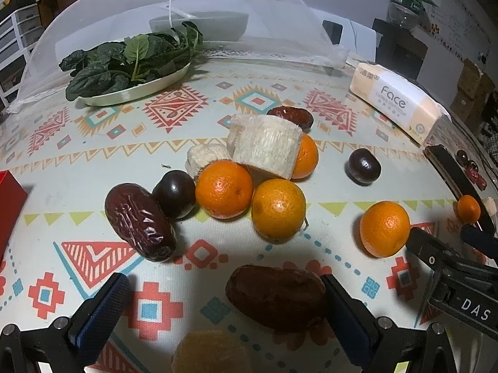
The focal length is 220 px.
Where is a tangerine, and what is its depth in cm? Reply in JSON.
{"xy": [223, 191], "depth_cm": 11.3}
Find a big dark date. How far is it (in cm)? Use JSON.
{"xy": [298, 116], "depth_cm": 16.7}
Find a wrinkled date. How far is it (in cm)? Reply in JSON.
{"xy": [134, 214], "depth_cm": 10.2}
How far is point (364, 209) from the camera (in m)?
0.141
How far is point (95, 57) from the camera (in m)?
0.202
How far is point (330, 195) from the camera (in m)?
0.147
